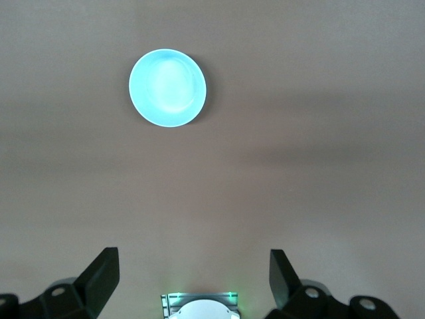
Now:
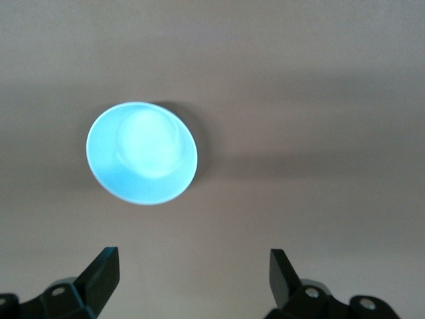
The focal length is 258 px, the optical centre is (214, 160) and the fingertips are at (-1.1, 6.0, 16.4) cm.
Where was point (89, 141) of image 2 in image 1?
[131, 79]
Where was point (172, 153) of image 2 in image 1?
[186, 94]
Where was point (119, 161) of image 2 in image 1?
[147, 99]
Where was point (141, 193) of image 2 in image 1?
[161, 121]
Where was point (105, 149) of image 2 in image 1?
[139, 88]
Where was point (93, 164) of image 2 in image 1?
[131, 94]
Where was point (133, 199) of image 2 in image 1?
[155, 123]
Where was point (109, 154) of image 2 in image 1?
[142, 92]
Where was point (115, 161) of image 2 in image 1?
[145, 98]
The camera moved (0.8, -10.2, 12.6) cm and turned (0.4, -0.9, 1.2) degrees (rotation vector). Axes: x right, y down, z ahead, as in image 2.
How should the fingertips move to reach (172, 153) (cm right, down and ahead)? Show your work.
Same point in image 1: (186, 94)
Lens distortion: small
Corrected for the turn = (186, 94) rotated by (-0.4, 0.9, -1.2) degrees = (189, 97)
Parallax in y = 97 − 153 = -56 px
Pixels from centre = 97 − 160 = -63 px
Depth = (focal length × move down − pixels from centre × move ahead) ÷ parallax = (258 × (-10.2) − (-63) × 12.6) ÷ (-56) = (-2631.6 − (-793.8)) ÷ (-56) = -1837.8 ÷ (-56) = 32.8 cm
Right of the camera = (x − centre x) × depth ÷ focal length = (172 − 214) × 32.8 ÷ 258 = -5.3 cm
Down from the camera = (y − centre y) × depth ÷ focal length = (153 − 160) × 32.8 ÷ 258 = -0.9 cm
Offset = (right, down, depth) − fingertips = (-5.3, -0.9, 32.8) − (-1.1, 6.0, 16.4) = (-4.2, -6.9, 16.4) cm
Between the fingers? no
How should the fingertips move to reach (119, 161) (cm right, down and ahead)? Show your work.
Same point in image 1: (147, 99)
Lens distortion: small
Corrected for the turn = (147, 99) rotated by (-0.4, 0.9, -1.2) degrees = (150, 103)
Parallax in y = 103 − 161 = -58 px
Pixels from centre = 103 − 160 = -57 px
Depth = (focal length × move down − pixels from centre × move ahead) ÷ parallax = (258 × (-10.2) − (-57) × 12.6) ÷ (-58) = (-2631.6 − (-718.2)) ÷ (-58) = -1913.4 ÷ (-58) = 33.0 cm
Right of the camera = (x − centre x) × depth ÷ focal length = (119 − 214) × 33.0 ÷ 258 = -12.2 cm
Down from the camera = (y − centre y) × depth ÷ focal length = (161 − 160) × 33.0 ÷ 258 = 0.1 cm
Offset = (right, down, depth) − fingertips = (-12.2, 0.1, 33.0) − (-1.1, 6.0, 16.4) = (-11.1, -5.9, 16.6) cm
Between the fingers? no
